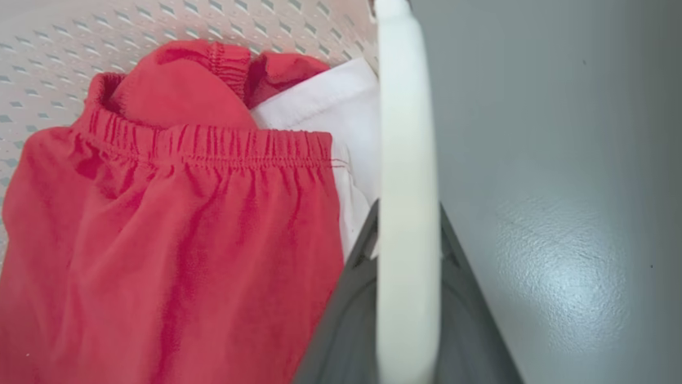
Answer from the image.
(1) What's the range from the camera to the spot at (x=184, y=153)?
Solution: 7.7 inches
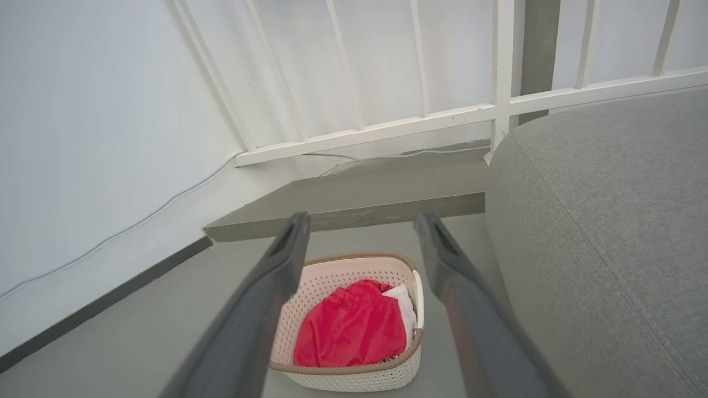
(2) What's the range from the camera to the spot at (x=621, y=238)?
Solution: 9.3 inches
